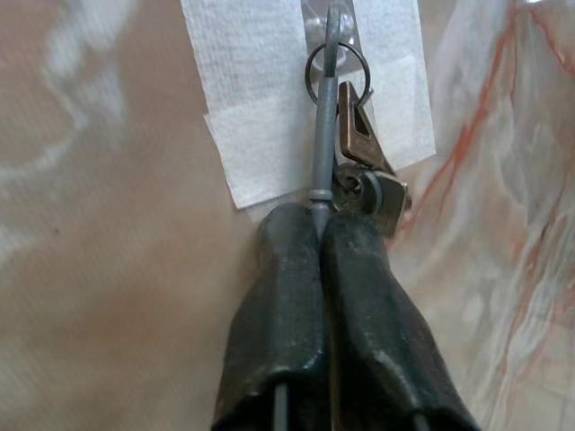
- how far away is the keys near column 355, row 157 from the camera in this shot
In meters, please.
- Its depth is about 0.106 m.
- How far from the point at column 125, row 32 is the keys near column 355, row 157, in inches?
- The distance is about 2.6 in.
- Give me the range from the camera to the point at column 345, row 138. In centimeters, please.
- That's 10.4 cm.
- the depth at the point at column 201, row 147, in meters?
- Roughly 0.094 m from the viewpoint.
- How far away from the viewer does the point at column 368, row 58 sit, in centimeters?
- Looks like 11.7 cm.
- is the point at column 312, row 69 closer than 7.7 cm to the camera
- no
